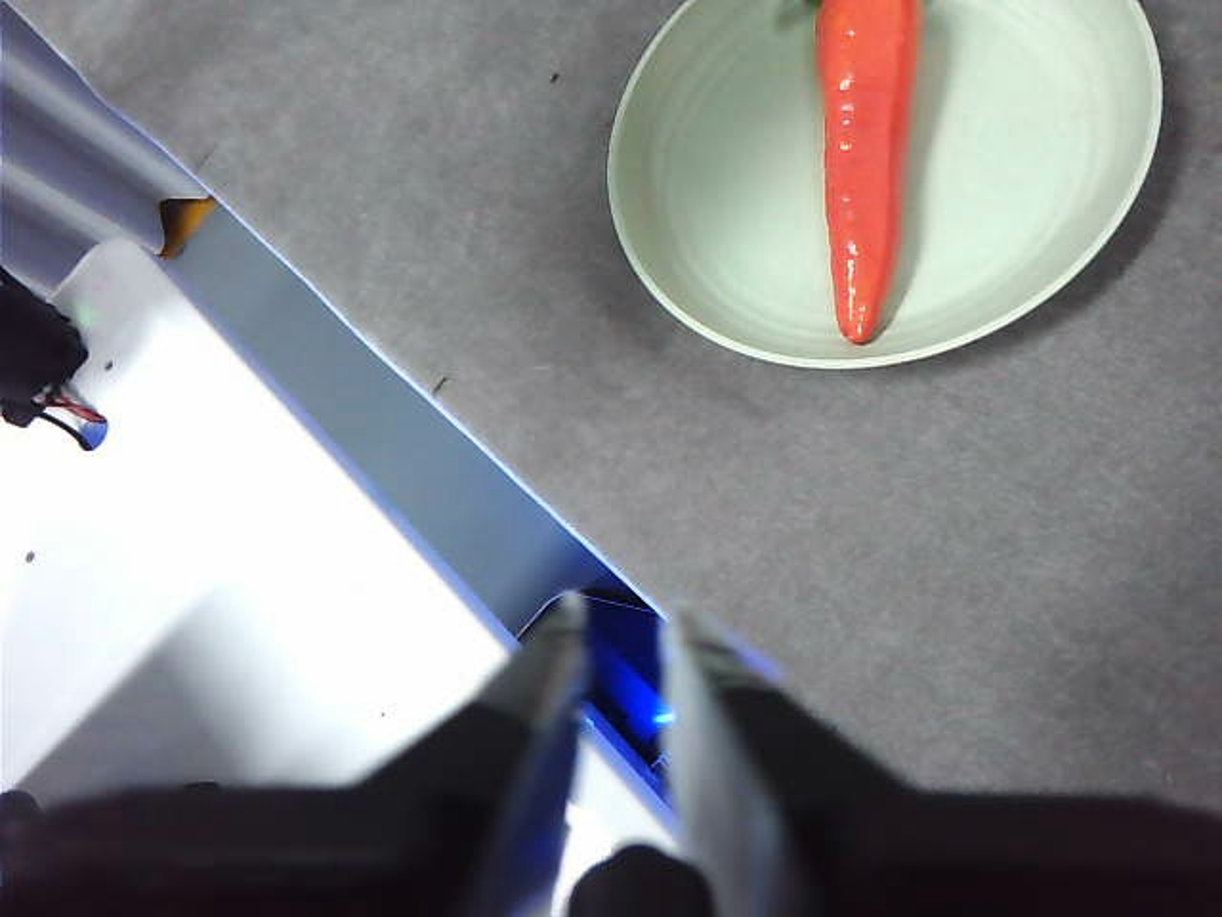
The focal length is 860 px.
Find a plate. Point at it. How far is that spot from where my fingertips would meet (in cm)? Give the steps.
Where the fingertips would meet: at (625, 622), depth ≈ 13.4 cm
Plate: at (728, 228), depth ≈ 35.4 cm
Ahead = object depth - fingertip depth = 35.4 - 13.4 = 22.0 cm
Right of the fingertips ≈ 4.2 cm
Down from the fingertips ≈ -12.0 cm
Total distance = √(ahead² + right² + down²) = √(22.0² + 4.2² + (-12.0)²) = 25.4 cm
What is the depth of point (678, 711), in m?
0.108
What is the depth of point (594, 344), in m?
0.362
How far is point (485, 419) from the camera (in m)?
0.369
